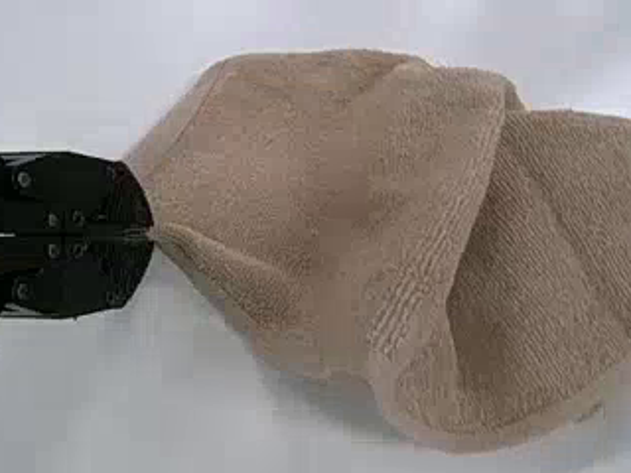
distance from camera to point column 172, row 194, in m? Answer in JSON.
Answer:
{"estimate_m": 0.220}
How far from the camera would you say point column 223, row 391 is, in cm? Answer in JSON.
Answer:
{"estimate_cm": 17.9}
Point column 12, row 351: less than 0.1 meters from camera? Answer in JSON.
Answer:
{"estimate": false}
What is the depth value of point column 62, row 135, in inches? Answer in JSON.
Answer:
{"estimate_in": 8.7}
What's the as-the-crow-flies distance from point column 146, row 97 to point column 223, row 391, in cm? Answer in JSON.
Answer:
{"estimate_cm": 17.7}
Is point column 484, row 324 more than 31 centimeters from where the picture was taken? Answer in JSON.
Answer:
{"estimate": false}
